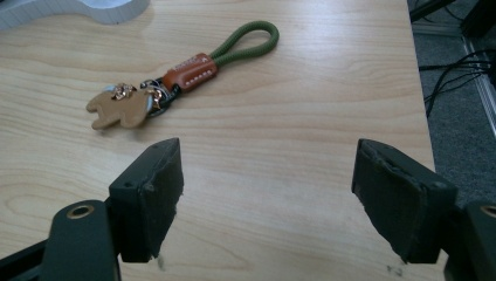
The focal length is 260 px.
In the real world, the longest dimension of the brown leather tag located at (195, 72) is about 1.6 inches.
